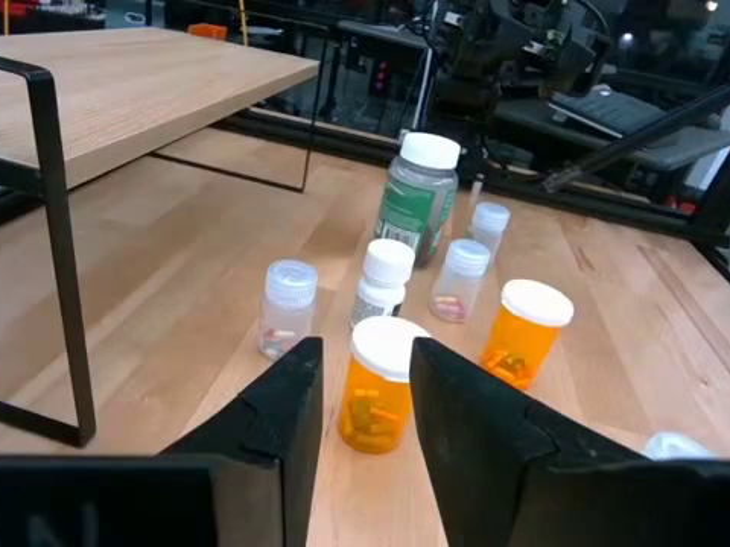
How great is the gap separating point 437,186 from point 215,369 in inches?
9.20

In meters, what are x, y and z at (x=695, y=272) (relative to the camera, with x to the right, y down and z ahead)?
(0.426, -0.001, 0.673)

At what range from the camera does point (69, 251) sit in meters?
0.183

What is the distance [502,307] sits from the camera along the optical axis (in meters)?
0.339

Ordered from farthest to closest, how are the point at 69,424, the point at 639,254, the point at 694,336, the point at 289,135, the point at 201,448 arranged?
the point at 289,135 → the point at 639,254 → the point at 694,336 → the point at 69,424 → the point at 201,448

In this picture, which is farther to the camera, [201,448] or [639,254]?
[639,254]

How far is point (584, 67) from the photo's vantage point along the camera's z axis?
1.715ft

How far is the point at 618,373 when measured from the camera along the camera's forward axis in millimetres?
414

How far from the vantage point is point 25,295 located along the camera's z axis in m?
0.321

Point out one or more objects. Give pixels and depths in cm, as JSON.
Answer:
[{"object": "orange bottle", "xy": [380, 386], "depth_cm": 24.8}]

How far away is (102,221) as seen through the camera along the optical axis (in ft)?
1.429

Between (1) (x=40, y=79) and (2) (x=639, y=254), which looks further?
(2) (x=639, y=254)

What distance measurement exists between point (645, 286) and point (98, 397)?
57.5 cm

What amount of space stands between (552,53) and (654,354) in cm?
31.3

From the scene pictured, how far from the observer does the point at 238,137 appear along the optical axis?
0.759 m

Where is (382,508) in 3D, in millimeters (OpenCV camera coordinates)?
(8, 118, 246)

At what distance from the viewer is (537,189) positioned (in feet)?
2.559

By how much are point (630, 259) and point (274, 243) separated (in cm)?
46.8
